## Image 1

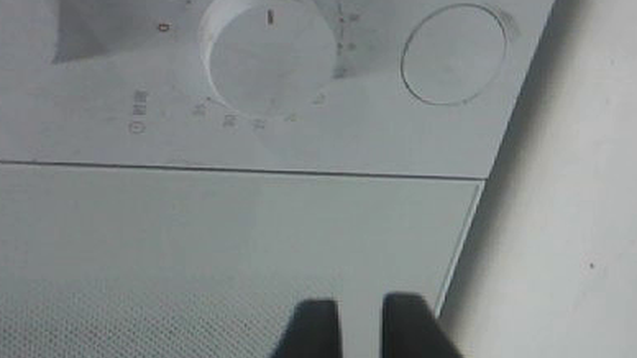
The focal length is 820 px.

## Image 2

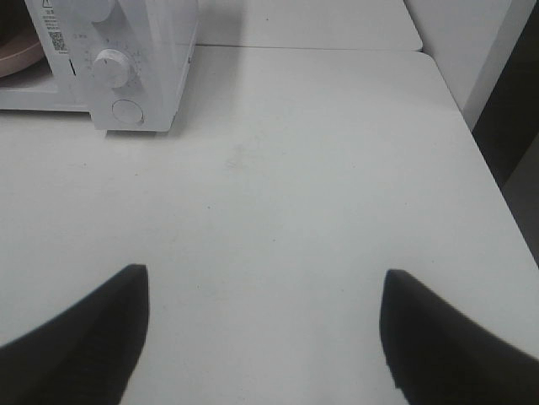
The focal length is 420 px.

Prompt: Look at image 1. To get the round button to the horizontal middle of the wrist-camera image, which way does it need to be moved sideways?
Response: Left

